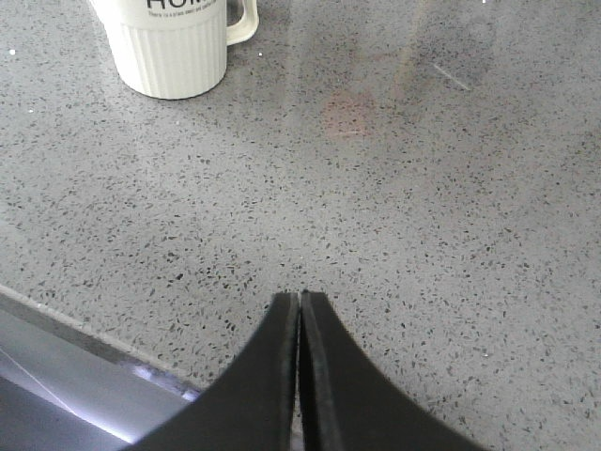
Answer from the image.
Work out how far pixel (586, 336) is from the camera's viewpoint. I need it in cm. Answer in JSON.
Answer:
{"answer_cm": 23.4}
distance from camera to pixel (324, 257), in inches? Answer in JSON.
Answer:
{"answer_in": 9.7}
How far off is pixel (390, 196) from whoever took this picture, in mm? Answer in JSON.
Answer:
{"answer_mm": 278}
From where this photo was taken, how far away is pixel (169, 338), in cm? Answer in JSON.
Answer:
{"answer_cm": 21.3}
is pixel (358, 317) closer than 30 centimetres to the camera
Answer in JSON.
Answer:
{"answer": true}
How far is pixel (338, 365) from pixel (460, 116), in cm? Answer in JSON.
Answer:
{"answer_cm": 29.1}
